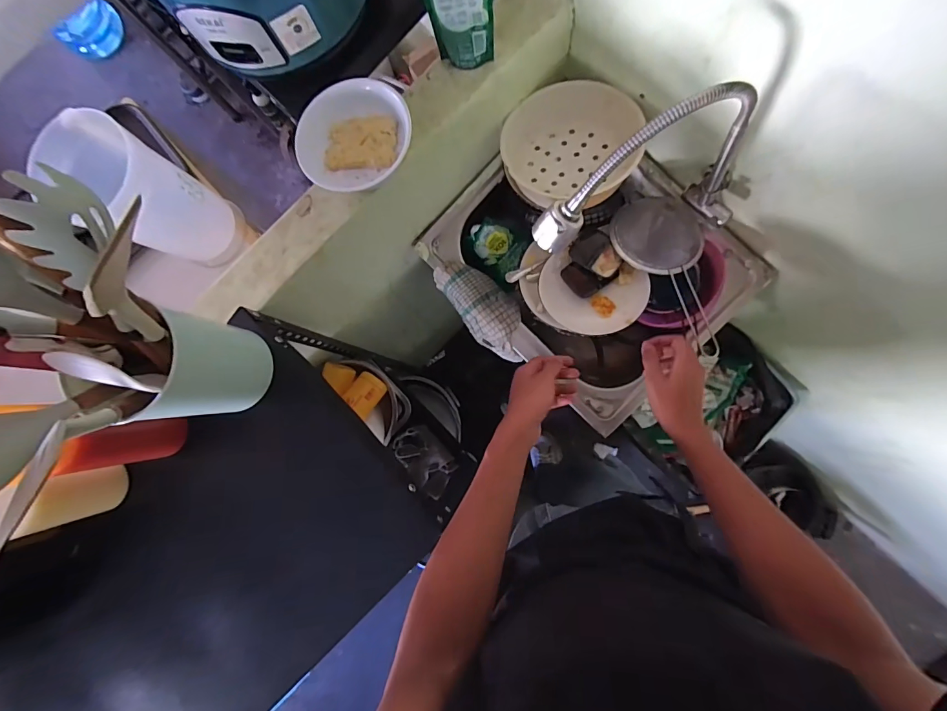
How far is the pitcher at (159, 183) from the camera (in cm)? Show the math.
Opposite edges: (42, 128), (240, 251)
Physical span ≈ 38.2 cm
Span in the image = √((240 − 42)² + (251 − 128)²) = 233 px
Focal length ≈ 410 px
Distance from the camera = focal length × physical span / span in the image = 410 × 38.2 / 233 = 67.2 cm
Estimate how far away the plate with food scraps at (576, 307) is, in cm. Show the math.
Opposite edges: (539, 274), (645, 308)
Physical span ≈ 18.7 cm
Span in the image = √((645 − 539)² + (308 − 274)²) = 111 px
Distance from the camera = focal length × physical span / span in the image = 410 × 18.7 / 111 = 69.1 cm
